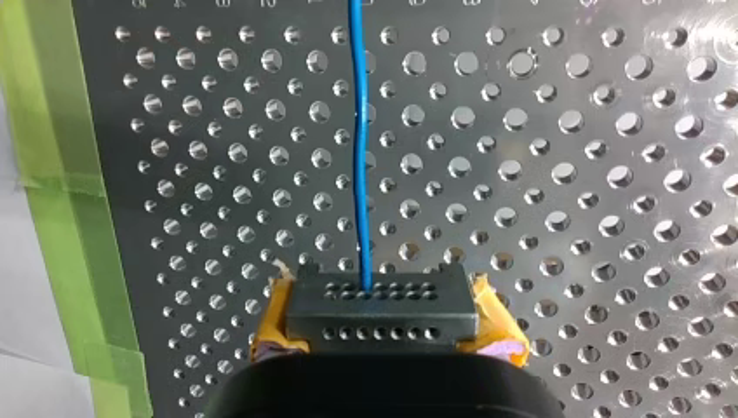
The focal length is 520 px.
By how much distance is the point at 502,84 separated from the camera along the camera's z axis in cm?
19.9

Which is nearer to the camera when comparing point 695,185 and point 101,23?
point 695,185

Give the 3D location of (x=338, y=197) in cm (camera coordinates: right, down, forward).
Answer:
(-1.5, -1.2, 23.3)

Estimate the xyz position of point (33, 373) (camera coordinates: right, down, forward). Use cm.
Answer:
(-21.3, 9.5, 33.2)

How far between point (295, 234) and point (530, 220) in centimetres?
10.5

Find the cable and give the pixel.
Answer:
[361,157]

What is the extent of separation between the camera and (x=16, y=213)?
0.934 ft

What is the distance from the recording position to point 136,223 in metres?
0.27

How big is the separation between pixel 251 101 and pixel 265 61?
0.02m

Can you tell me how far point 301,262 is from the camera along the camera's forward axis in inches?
9.89

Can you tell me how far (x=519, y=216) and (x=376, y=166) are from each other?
0.207ft

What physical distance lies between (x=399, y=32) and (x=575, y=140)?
3.09 inches

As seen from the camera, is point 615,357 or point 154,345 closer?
point 615,357

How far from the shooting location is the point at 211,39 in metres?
0.22

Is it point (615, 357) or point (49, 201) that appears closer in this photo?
point (615, 357)

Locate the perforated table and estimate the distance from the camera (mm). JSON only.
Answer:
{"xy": [559, 256], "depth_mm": 218}

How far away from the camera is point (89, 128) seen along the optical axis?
253 millimetres

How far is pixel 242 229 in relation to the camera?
9.97 inches

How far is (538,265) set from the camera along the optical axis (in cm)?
22.1
